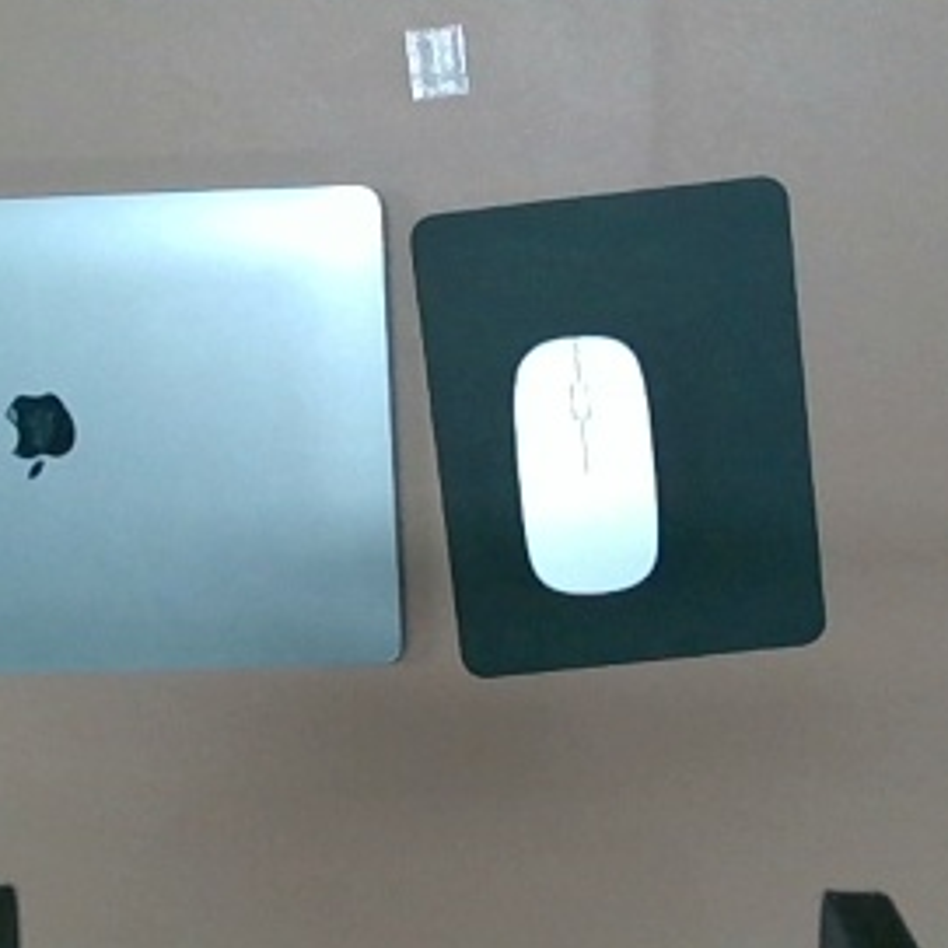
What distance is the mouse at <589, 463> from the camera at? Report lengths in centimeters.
59.6 centimeters
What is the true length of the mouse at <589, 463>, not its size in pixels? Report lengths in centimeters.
11.6 centimeters
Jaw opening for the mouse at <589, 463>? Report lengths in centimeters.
5.8 centimeters
